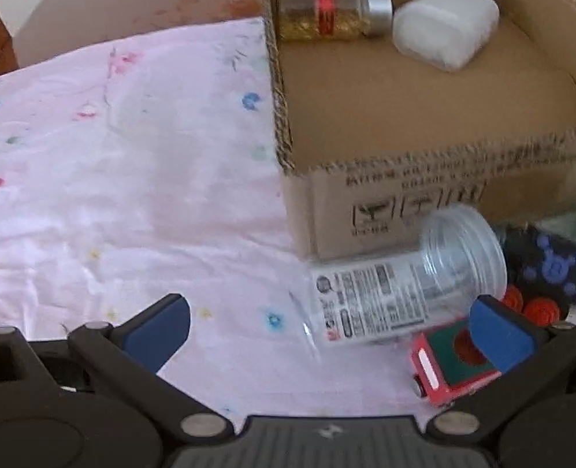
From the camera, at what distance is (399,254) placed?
22.5cm

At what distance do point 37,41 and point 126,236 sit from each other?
362mm

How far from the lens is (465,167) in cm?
18.1

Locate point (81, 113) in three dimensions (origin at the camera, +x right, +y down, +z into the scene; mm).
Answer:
(-178, -97, 326)

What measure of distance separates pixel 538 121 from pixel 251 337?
9.56 inches

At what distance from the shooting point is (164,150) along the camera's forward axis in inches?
11.46

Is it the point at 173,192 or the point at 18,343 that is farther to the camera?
the point at 173,192

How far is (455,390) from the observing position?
152 mm

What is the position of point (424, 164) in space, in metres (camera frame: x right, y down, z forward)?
(0.058, -0.029, 0.176)

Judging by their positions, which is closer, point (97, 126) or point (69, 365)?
point (69, 365)

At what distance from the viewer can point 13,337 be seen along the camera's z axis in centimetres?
8.3

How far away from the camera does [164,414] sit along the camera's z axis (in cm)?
6.7

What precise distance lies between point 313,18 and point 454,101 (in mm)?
129

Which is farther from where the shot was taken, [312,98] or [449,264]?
[312,98]

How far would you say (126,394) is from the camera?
0.072 metres

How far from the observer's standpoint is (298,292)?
8.99 inches

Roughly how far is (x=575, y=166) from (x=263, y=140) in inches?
7.87
